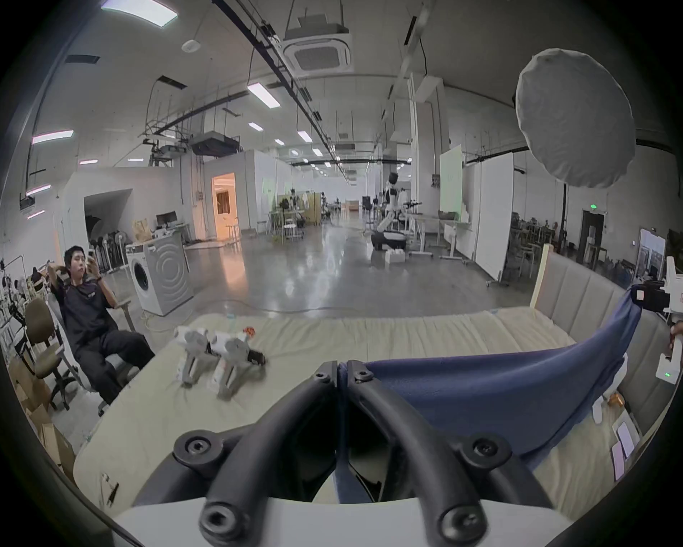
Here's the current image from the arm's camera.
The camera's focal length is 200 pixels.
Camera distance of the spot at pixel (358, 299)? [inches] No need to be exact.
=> It's 85 in away.
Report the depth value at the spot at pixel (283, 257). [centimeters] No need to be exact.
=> It's 382 cm away.
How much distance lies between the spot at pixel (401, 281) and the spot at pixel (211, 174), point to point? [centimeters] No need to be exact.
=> Best guess: 715 cm.
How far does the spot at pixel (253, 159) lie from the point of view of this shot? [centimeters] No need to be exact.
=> The camera is 555 cm from the spot at pixel (253, 159).
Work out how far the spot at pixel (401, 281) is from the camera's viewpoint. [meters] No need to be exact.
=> It's roughly 2.57 m from the lens.
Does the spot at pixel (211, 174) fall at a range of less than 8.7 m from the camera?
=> Yes
